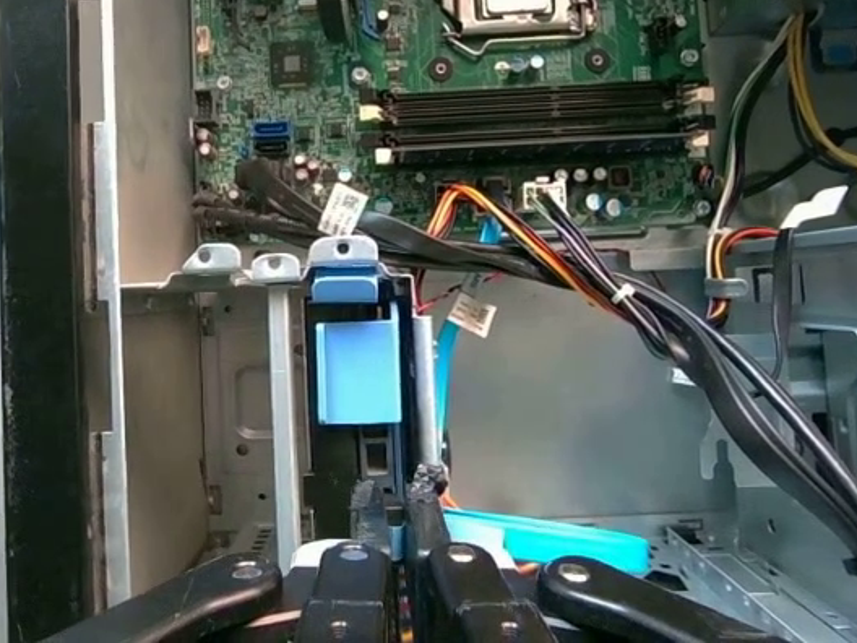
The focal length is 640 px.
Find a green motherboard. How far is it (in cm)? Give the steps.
Position in the image: (271, 67)
Endpoints: (193, 48), (700, 48)
Apparent size = 700 - 193 = 507 px
True size ~ 24.3 cm
Distance from the camera = focal length * true size / apparent size = 640 * 24.3 / 507 = 30.7 cm
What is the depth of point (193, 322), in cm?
31.0
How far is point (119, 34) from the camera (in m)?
0.223
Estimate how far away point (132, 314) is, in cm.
23.0
